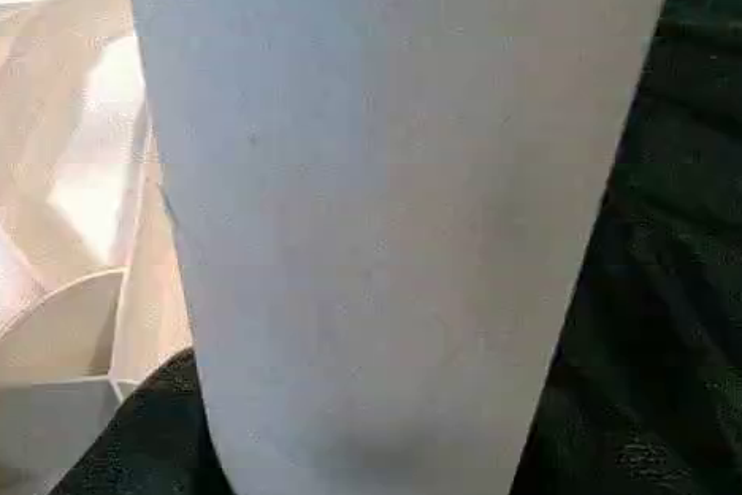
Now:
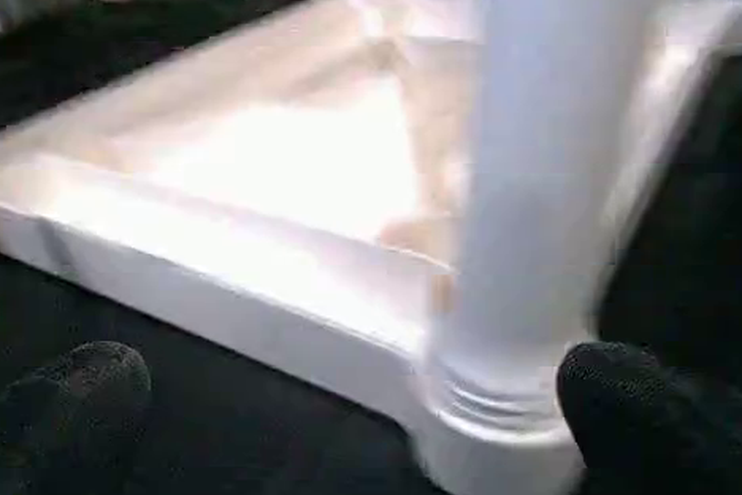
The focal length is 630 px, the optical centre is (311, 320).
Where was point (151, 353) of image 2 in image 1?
out of view
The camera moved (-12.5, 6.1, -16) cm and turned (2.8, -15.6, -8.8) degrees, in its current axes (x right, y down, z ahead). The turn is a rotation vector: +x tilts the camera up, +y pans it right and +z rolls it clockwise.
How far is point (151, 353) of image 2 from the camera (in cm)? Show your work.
Same point in image 1: out of view, so can't triangulate
Estimated depth: about 31.4 cm
